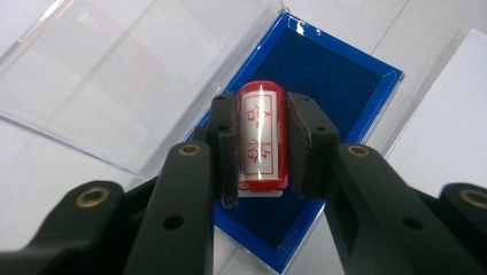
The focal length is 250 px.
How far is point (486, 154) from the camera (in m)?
0.143
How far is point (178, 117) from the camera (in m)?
0.166
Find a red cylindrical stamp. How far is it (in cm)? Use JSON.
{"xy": [261, 96], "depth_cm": 10.6}
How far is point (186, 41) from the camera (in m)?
0.179
